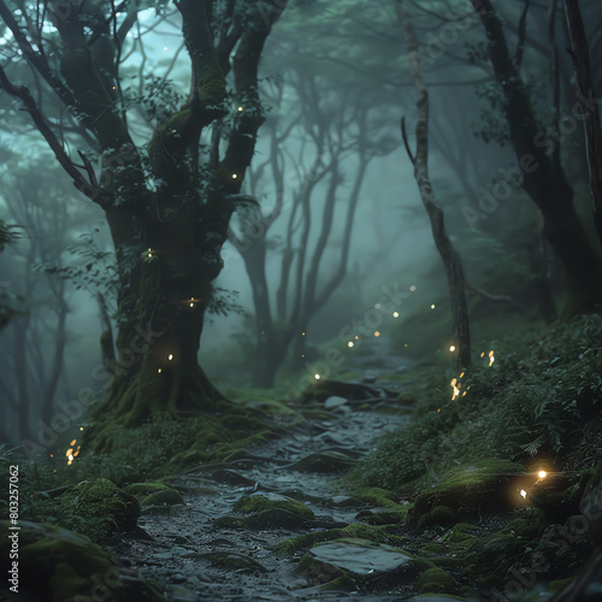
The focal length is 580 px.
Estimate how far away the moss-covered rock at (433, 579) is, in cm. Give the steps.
Endpoints: (414, 584), (457, 585)
Physical size ≈ 29.8 cm
Size in the image = √((457 − 414)² + (585 − 584)²) = 43 px
Distance = focal length × physical size / size in the image = 580 × 29.8 / 43 = 402.0 cm
